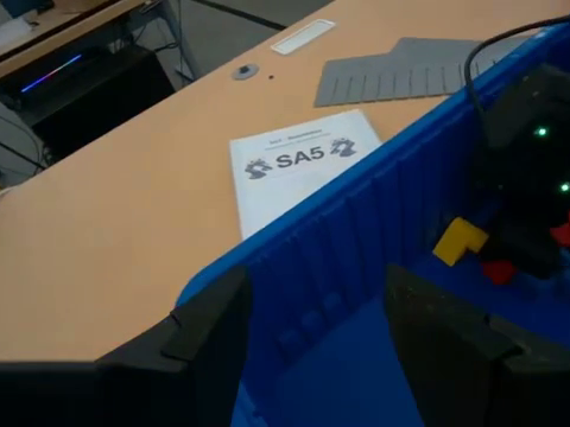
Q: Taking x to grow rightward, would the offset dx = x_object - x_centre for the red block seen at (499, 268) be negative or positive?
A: positive
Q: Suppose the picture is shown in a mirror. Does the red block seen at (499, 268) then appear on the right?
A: no
